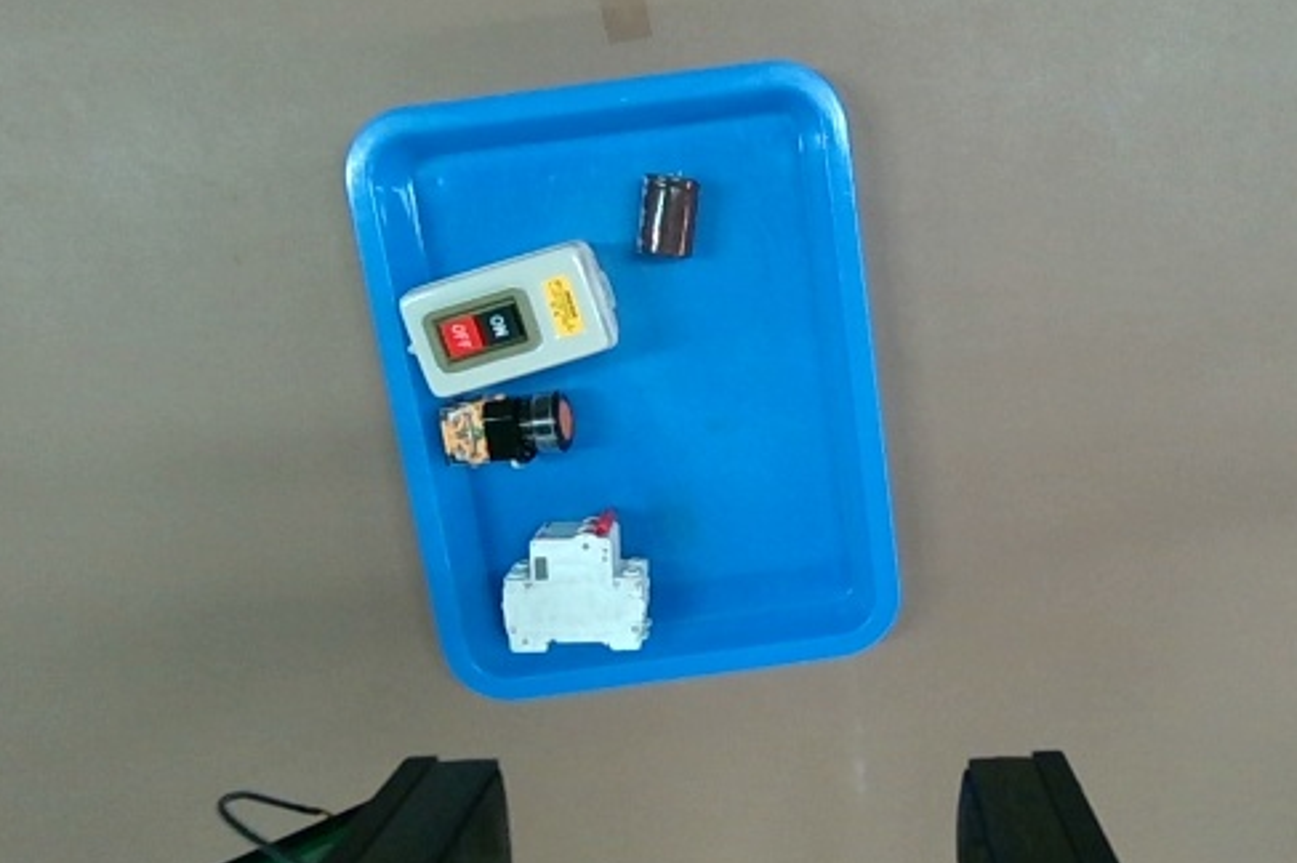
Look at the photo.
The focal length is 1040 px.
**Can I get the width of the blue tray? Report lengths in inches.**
10.4

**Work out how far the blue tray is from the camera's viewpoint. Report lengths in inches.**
23.5

